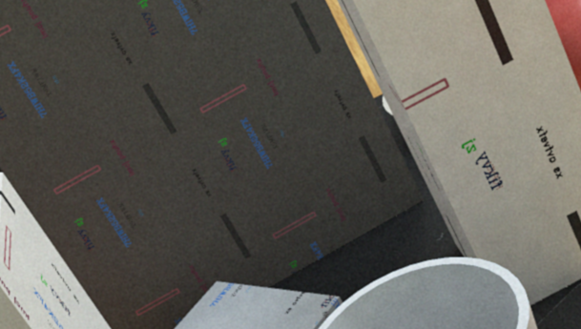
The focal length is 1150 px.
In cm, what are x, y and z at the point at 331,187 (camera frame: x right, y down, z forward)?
(2.1, 1.2, 59.3)

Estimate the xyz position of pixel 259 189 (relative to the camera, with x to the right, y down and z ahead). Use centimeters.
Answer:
(-1.6, 1.3, 58.4)

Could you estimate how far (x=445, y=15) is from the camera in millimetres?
437

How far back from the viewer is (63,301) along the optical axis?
0.367 m

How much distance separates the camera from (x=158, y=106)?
1.819ft

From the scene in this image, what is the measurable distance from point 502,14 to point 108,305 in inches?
10.34

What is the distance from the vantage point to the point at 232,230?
589mm

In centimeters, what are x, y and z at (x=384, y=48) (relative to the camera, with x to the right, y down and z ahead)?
(3.6, -4.4, 43.8)

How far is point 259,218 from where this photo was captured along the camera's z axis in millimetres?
590

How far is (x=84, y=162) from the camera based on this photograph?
557mm

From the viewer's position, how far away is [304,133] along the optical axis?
578mm

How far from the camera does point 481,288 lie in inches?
14.12

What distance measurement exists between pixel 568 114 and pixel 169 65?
19.1cm

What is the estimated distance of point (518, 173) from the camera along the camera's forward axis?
0.471m
